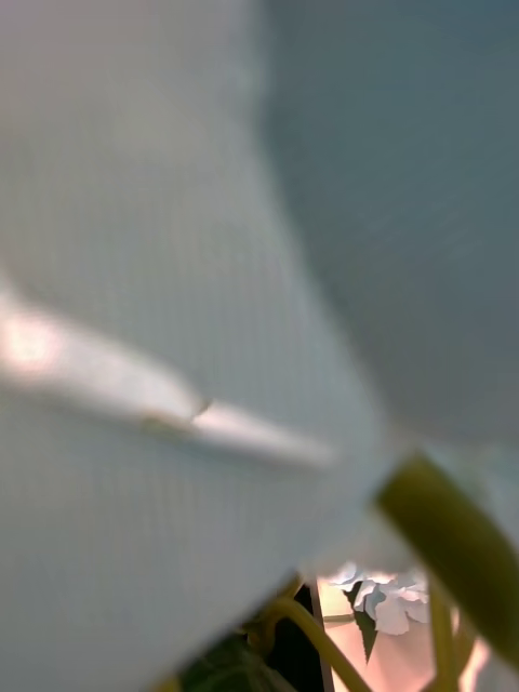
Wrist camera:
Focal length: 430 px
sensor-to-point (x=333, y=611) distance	43.4 cm
